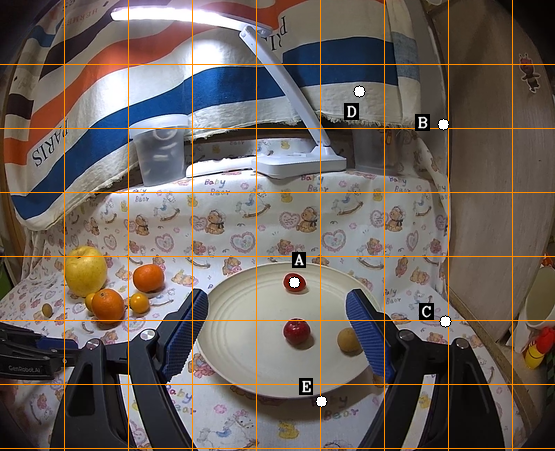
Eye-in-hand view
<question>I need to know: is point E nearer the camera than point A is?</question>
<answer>Yes.</answer>
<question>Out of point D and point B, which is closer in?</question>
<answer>Point D sits closer.</answer>
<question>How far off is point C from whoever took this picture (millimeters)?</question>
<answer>Its depth is about 199 mm.</answer>
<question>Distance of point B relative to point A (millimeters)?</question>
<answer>Roughly 354 mm in a straight line.</answer>
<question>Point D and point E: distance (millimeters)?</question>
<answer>It's about 321 mm.</answer>
